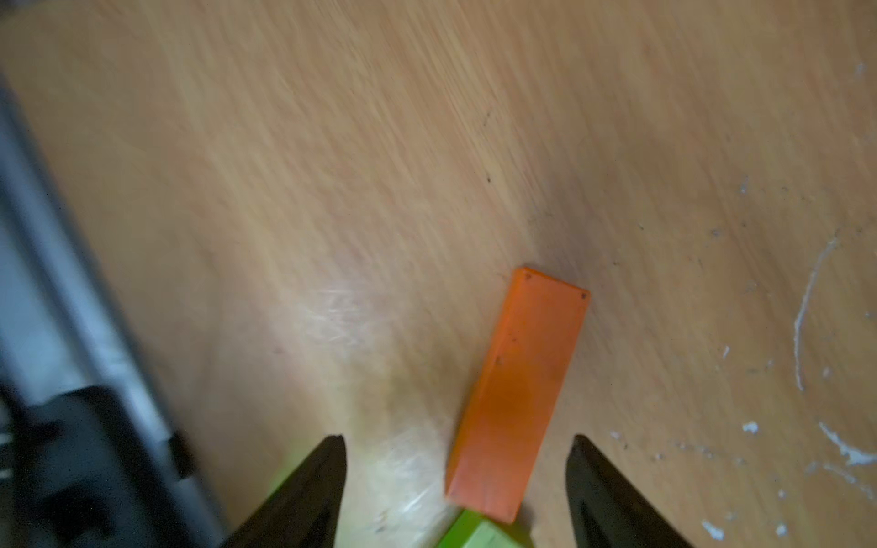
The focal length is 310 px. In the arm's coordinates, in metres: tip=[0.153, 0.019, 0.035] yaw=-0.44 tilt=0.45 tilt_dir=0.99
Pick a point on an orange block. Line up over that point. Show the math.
Orange block: pixel (509, 409)
Spot straight below the gripper: (443, 405)
Gap right in the image ≈ 0.024 m
Gap up in the image ≈ 0.003 m
Image right, in the arm's axes = (cos(yaw), sin(yaw)) = (cos(-0.44), sin(-0.44)) = (0.905, -0.426)
Image up, in the arm's axes = (-sin(yaw), cos(yaw)) = (0.426, 0.905)
Move = gap right × image right + gap up × image up = 0.024 × (0.905, -0.426) + 0.003 × (0.426, 0.905) = (0.023, -0.008) m
Target = tip + move = (0.153, 0.019) + (0.023, -0.008) = (0.176, 0.011) m
Length of the move = √(0.023² + (-0.008)²) = 0.024 m
Lined up before moving (within 0.02 m)? 0.024 ≥ 0.02, so no
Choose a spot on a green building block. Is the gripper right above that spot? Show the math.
Green building block: pixel (473, 531)
Spot straight below the gripper: (443, 405)
Gap right in the image ≈ 0.011 m
Gap up in the image ≈ -0.041 m
Image right, in the arm's axes = (cos(yaw), sin(yaw)) = (cos(-0.44), sin(-0.44)) = (0.905, -0.426)
Image up, in the arm's axes = (-sin(yaw), cos(yaw)) = (0.426, 0.905)
Move = gap right × image right + gap up × image up = 0.011 × (0.905, -0.426) + (-0.041) × (0.426, 0.905) = (-0.008, -0.042) m
Target = tip + move = (0.153, 0.019) + (-0.008, -0.042) = (0.145, -0.023) m
Length of the move = √((-0.008)² + (-0.042)²) = 0.043 m
Lined up (within 0.02 m)? 0.043 ≥ 0.02, so no
